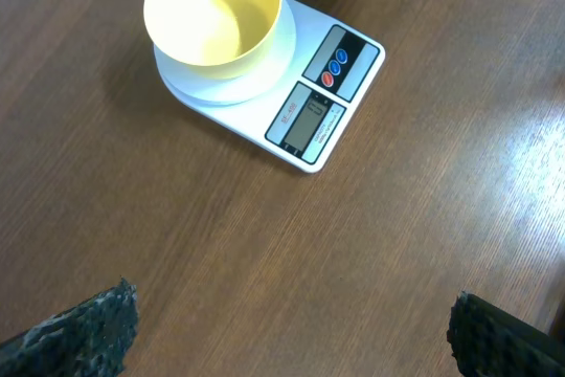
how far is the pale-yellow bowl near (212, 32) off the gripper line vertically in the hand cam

Up: 64 mm.

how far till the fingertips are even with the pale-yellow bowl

292 mm.

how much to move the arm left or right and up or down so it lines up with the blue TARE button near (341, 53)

Right: 43 mm, up: 44 mm.

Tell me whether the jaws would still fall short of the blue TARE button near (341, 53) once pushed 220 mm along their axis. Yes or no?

Yes.

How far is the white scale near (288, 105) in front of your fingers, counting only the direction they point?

262 mm.

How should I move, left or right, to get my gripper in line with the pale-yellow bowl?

Left.

